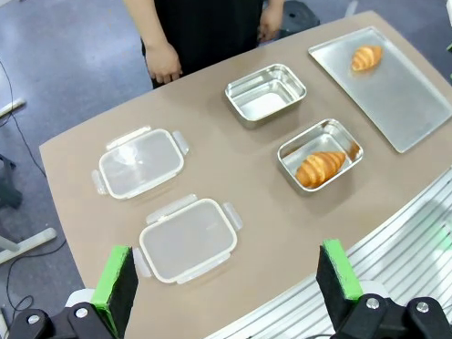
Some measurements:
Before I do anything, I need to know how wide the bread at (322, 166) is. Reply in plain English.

About 7 cm.

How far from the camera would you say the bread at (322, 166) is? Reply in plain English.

About 71 cm from the camera.

